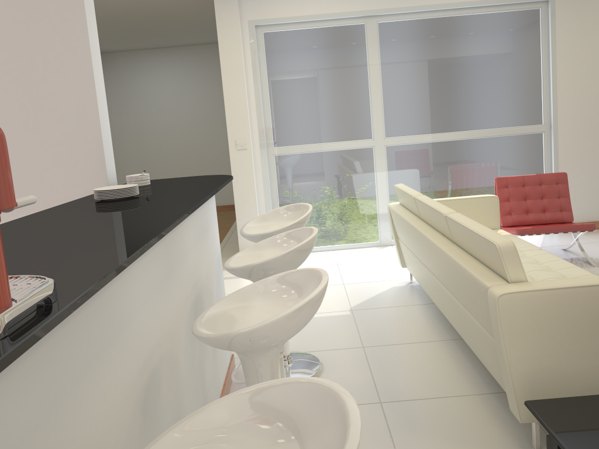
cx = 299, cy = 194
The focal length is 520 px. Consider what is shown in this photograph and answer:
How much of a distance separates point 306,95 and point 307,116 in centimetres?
23

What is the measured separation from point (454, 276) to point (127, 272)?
186 cm

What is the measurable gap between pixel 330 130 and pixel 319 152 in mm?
295

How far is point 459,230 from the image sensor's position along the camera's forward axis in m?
2.76

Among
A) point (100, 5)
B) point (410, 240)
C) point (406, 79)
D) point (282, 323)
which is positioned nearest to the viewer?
point (282, 323)

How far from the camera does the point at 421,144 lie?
6015 mm

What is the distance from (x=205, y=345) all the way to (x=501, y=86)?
4.83 m

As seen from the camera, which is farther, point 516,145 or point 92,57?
point 516,145

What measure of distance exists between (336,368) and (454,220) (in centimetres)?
118

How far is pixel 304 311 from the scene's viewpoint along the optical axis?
147 cm

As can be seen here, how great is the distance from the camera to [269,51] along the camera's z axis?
19.3 ft

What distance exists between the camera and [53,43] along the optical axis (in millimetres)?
3006

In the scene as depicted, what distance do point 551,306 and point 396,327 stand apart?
1704 mm

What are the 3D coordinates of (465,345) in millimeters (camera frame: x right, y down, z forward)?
(1073, 976, 3338)

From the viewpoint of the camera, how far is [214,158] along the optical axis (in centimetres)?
1005

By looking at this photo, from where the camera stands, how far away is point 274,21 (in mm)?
5766

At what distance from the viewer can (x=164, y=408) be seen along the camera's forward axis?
174 cm

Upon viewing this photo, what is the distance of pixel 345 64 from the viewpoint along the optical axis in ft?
19.3

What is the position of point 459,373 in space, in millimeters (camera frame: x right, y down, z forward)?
(920, 1035, 2977)

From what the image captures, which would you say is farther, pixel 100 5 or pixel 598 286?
pixel 100 5

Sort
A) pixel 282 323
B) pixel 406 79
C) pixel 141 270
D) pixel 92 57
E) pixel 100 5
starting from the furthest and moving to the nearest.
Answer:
pixel 100 5 → pixel 406 79 → pixel 92 57 → pixel 141 270 → pixel 282 323

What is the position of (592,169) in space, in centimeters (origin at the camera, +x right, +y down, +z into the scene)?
(340, -29, 601)

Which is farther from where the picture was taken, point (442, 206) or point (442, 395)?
point (442, 206)
